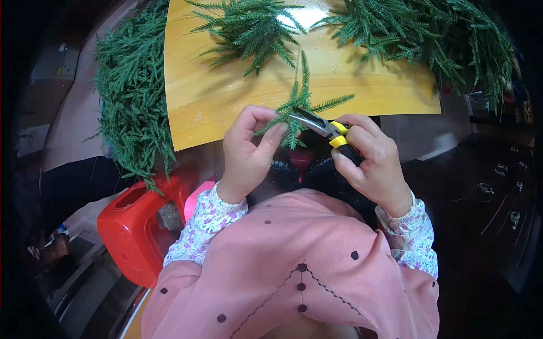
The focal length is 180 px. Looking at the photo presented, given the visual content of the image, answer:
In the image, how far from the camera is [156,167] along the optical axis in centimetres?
81.5

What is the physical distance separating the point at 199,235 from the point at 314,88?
0.988 feet

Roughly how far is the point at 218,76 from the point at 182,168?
61.6 cm

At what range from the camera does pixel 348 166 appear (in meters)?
0.202

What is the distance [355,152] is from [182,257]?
309 mm

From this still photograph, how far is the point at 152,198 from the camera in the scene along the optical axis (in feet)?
1.515

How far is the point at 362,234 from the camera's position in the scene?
0.676ft

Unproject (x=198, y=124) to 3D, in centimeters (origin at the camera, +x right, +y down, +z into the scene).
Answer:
(-13.9, -8.2, 26.7)

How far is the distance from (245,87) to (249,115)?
106 mm

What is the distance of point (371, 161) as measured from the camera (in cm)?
17.6

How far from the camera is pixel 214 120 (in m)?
0.266

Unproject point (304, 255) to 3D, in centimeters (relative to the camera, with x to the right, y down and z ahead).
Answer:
(2.7, 9.5, 18.2)

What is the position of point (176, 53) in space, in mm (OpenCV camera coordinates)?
(-194, -224, 224)

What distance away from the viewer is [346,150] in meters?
0.205

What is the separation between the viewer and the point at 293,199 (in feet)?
1.028

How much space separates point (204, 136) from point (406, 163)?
0.940 metres

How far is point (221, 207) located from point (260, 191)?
14.4cm

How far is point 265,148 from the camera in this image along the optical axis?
0.197 metres
